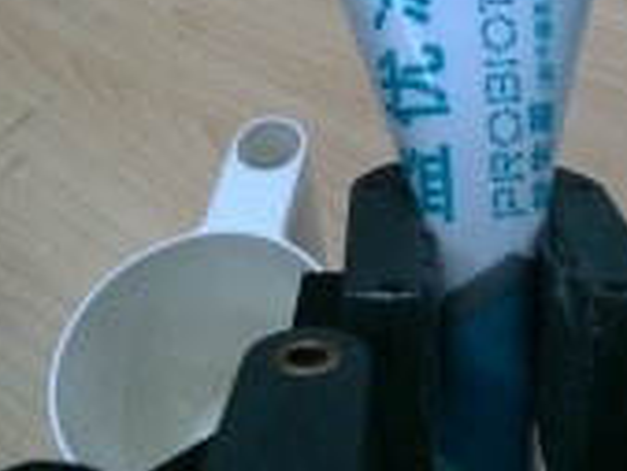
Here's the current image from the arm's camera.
Between the spot at pixel (146, 146) and the spot at pixel (532, 64), the nearer to the camera turns out to be the spot at pixel (532, 64).
The camera's distance to the spot at pixel (350, 42) comes out to 16 in.
Along the camera's viewing axis, the spot at pixel (50, 68) is 17 in out.
The z-distance from the camera to the spot at pixel (547, 38) is 3 in.
